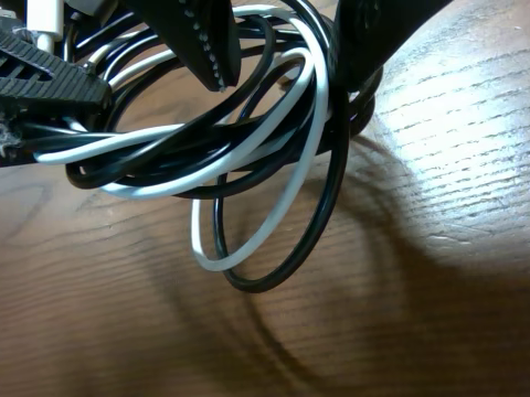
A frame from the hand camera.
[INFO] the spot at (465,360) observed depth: 10.9 centimeters
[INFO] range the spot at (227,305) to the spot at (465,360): 9.6 centimeters
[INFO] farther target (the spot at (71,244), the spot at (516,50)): the spot at (71,244)
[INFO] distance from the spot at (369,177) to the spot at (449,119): 3.9 centimeters
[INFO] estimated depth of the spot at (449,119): 14.1 centimeters
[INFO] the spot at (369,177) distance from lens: 15.0 centimeters
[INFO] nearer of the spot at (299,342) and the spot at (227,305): the spot at (299,342)
